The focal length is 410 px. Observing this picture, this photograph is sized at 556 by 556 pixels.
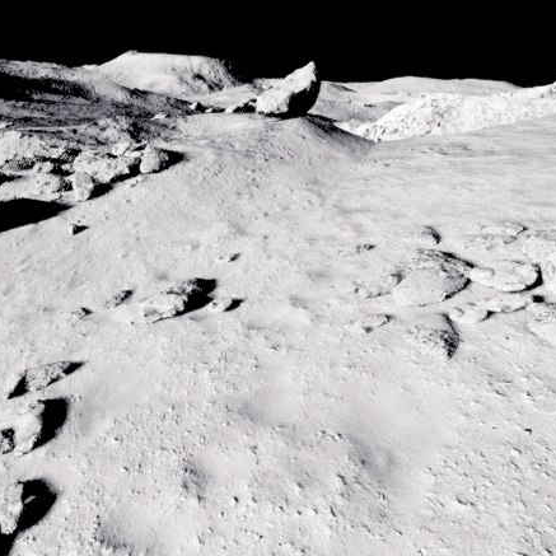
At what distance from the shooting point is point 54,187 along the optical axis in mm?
17001

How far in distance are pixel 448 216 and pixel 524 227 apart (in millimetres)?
1752

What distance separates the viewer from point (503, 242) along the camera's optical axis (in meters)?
8.44

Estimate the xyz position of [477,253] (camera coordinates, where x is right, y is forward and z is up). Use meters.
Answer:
(3.80, 8.37, 0.41)

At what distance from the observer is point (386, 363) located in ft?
19.3

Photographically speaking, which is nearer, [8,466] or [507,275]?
[8,466]

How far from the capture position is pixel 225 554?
3.72 metres

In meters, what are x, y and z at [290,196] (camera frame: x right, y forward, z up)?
(0.37, 14.62, 2.75)

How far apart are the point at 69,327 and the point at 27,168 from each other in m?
14.4

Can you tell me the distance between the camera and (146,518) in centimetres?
419

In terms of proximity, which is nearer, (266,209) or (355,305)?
(355,305)

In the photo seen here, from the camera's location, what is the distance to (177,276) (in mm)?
10137

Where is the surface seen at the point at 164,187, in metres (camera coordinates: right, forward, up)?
(-4.65, 16.60, 3.60)

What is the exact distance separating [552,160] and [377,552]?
12885 millimetres

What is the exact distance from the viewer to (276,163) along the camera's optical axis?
18.3 metres

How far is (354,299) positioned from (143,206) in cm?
1057

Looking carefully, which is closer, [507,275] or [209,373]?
[209,373]

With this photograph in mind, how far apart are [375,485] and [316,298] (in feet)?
13.9

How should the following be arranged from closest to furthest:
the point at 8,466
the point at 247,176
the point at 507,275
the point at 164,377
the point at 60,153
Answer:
1. the point at 8,466
2. the point at 164,377
3. the point at 507,275
4. the point at 247,176
5. the point at 60,153

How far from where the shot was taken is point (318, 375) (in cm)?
589

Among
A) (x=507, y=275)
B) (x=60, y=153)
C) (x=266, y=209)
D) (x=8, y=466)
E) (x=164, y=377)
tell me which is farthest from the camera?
(x=60, y=153)

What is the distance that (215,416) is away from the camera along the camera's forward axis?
17.9ft

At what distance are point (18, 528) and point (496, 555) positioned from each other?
5016 millimetres
